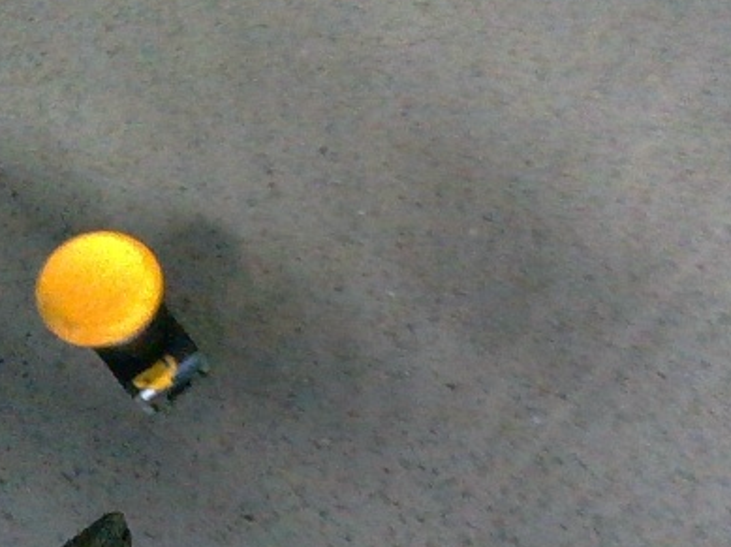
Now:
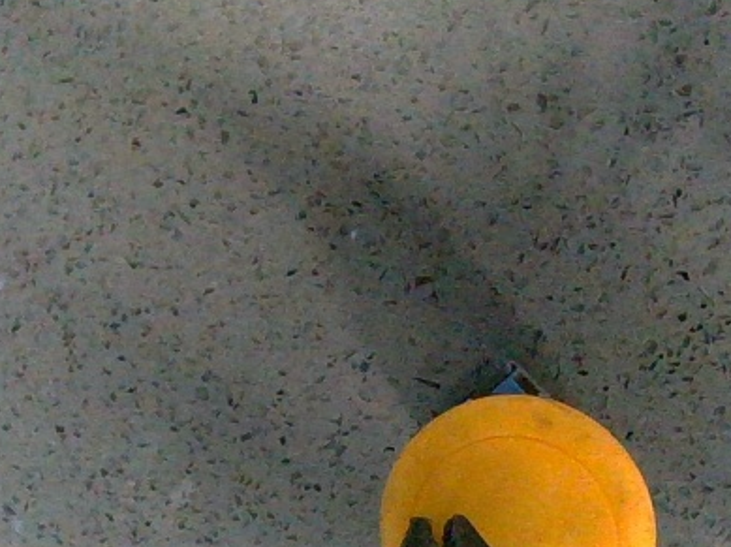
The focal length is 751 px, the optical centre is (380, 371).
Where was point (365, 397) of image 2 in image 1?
hidden
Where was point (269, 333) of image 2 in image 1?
[26, 302]
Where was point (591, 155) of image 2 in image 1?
[221, 213]
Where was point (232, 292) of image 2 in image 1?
[2, 278]
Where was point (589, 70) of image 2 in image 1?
[223, 174]
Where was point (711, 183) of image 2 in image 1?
[281, 229]
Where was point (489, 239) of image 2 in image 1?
[163, 252]
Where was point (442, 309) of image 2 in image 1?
hidden
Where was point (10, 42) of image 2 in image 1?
out of view
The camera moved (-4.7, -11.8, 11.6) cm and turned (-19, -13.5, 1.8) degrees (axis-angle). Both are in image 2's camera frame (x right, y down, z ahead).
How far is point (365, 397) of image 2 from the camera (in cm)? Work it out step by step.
In image 1: hidden, so can't triangulate
Depth: about 18.1 cm
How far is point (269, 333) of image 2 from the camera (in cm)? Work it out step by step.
In image 1: (26, 302)
Lens distortion: small
With the camera's turn undone = (26, 302) rotated by (19, 13.5, -1.8) degrees = (199, 58)
Shift in y = 58 - 333 = -275 px
Pixels from centre = 58 - 371 = -313 px
Depth = (focal length * move down - pixels from centre * move ahead) / shift = (751 * (-11.8) - (-313) * 11.6) / (-275) = (-8861.8 - (-3630.8)) / (-275) = -5231 / (-275) = 19.0 cm
